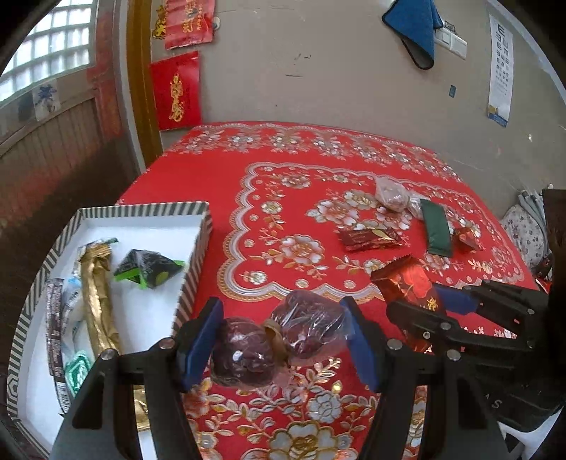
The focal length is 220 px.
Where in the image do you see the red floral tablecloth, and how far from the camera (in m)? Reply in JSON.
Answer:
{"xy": [219, 184], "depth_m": 0.327}

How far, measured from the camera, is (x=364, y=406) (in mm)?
129

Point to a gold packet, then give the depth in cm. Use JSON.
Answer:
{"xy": [97, 297], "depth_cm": 13.9}

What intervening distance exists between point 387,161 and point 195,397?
0.56m

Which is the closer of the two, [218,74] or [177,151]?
[177,151]

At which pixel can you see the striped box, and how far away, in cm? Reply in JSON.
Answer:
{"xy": [198, 244], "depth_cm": 19.8}

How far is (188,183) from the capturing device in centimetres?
32.8

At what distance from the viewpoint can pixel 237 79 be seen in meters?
0.50

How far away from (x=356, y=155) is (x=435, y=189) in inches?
7.96

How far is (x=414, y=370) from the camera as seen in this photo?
5.7 centimetres

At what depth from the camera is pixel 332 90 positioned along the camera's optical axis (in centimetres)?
52.0

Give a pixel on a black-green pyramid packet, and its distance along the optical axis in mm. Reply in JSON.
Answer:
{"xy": [149, 271], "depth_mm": 166}

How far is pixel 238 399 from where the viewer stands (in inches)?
5.19

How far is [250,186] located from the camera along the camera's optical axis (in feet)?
1.07

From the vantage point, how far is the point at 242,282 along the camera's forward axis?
0.681ft

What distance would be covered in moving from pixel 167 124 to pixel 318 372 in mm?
778

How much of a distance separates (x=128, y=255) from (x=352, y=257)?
237 mm

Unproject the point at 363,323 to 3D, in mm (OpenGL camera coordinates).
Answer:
(39, -37, -89)

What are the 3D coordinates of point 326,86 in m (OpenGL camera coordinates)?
(0.141, 0.468, -0.513)

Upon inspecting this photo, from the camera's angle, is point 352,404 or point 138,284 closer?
point 352,404

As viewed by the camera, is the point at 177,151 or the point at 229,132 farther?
the point at 229,132
